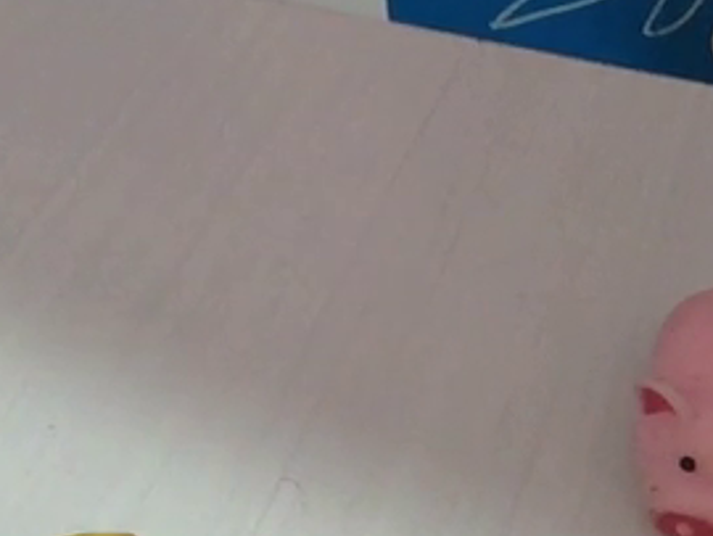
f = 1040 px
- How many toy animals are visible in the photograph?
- There is one toy animal visible.
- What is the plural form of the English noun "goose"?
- Geese
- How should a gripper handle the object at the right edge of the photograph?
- It should be grasped gently around the sides of its rounded body, without excessive squeezing.
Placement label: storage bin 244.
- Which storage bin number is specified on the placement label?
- The label specifies storage bin 244.
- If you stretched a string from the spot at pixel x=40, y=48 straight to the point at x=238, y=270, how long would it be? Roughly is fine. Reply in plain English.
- Estimated: 4 inches.
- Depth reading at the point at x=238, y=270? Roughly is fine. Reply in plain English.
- Looks like 9 inches.
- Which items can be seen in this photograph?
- A pink toy pig, part of a blue item with white markings, and the edge of a yellowish object are visible on a pale surface.
